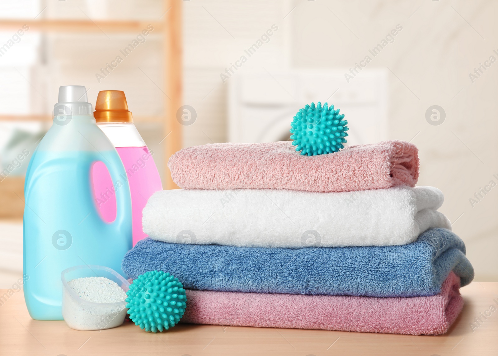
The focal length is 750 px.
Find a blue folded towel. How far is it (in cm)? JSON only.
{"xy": [309, 266], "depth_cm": 80.9}
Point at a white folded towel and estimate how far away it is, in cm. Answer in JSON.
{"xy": [294, 215], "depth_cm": 82.3}
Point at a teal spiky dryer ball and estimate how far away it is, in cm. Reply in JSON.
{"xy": [156, 301], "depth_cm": 80.9}
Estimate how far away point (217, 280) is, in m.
0.838
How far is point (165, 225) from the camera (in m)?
0.868
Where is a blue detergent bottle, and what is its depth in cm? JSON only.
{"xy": [71, 205], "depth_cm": 86.0}
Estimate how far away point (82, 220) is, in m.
0.863
